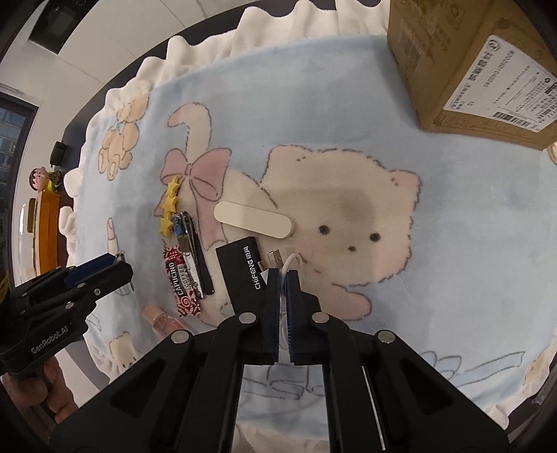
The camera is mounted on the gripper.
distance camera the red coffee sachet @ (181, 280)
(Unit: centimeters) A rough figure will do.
15cm

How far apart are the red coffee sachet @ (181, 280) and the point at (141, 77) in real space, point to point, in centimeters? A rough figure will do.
28cm

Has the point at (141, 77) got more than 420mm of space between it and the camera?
no

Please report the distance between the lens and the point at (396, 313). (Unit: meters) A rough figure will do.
0.12m

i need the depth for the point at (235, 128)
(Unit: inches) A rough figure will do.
6in

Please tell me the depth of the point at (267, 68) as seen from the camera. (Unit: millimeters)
158mm

